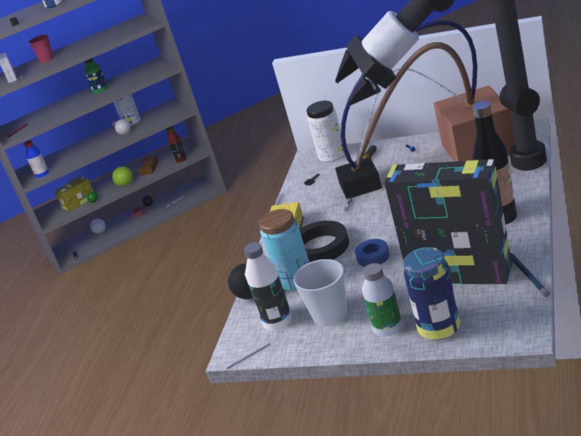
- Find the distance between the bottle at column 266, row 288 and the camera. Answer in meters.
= 1.56
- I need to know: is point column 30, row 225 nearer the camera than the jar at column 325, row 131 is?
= no
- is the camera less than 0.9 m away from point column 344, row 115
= no
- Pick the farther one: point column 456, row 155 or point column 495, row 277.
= point column 456, row 155
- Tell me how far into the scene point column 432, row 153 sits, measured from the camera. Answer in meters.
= 1.98
